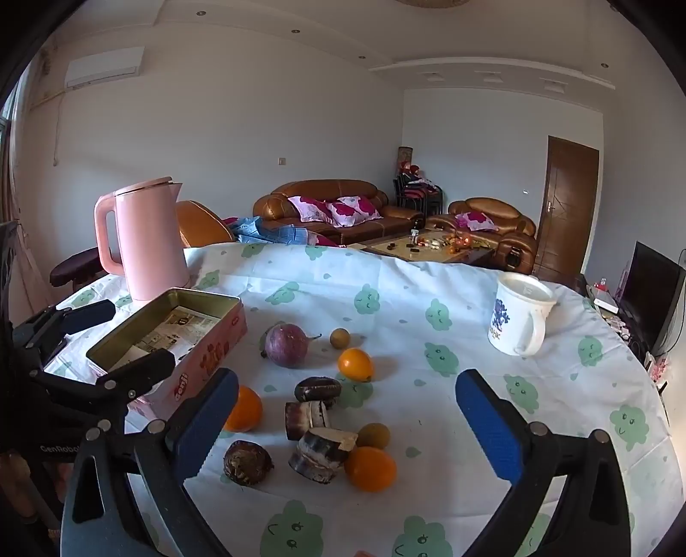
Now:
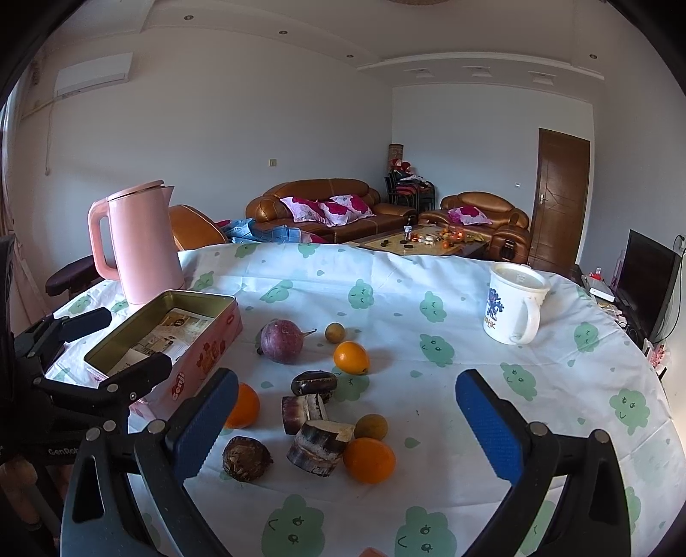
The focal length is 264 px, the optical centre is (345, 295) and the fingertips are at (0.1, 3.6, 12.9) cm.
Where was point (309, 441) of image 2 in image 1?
[312, 449]
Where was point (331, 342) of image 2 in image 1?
[336, 347]
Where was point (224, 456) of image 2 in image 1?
[225, 460]
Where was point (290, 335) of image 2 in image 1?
[295, 339]
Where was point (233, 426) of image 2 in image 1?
[234, 429]
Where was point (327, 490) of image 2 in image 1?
[328, 497]
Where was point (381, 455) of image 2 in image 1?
[383, 465]
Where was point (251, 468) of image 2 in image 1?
[253, 473]
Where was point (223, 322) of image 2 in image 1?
[227, 323]
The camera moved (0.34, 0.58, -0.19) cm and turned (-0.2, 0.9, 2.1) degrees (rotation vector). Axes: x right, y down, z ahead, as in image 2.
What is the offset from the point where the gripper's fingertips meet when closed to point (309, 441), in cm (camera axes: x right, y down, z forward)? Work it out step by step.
In image 1: (312, 449)
Lens distortion: too large to triangulate
Depth ~ 16.1 cm
Right of the camera ~ -2.5 cm
Down from the camera ~ 10.1 cm
Offset = (right, down, depth) - fingertips = (-2.5, 10.1, 16.1) - (0.1, 3.6, 12.9) = (-2.6, 6.5, 3.2) cm
Would the fingertips close on that exact spot? no
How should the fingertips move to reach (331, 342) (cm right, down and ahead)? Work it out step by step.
In image 1: (336, 347)
Lens distortion: small
Corrected for the turn = (336, 347) rotated by (0.2, -0.9, -2.1) degrees = (334, 346)
Parallax in y = 346 - 342 = 4 px, too small to triangulate
Depth ~ 33.1 cm
Right of the camera = (x - centre x) * depth / focal length = (331 - 345) * 33.1 / 264 = -1.8 cm
Down from the camera = (y - centre y) * depth / focal length = (342 - 295) * 33.1 / 264 = 5.9 cm
Offset = (right, down, depth) - fingertips = (-1.8, 5.9, 33.1) - (0.1, 3.6, 12.9) = (-1.9, 2.3, 20.2) cm
Would the fingertips close on that exact spot? no
